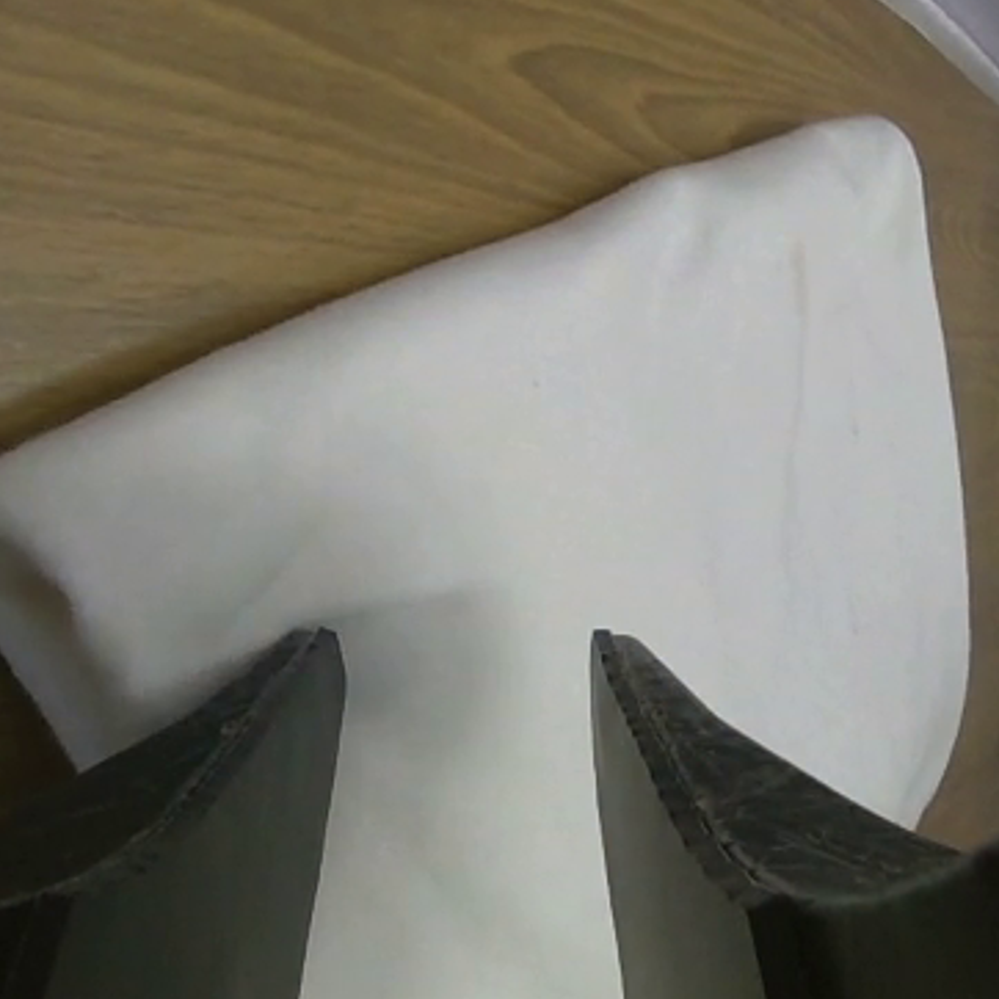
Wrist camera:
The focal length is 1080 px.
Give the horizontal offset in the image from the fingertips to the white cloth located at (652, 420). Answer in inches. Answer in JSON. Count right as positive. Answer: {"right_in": 1.4}
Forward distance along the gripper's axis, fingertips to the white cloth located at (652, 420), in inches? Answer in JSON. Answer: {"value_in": 2.7}
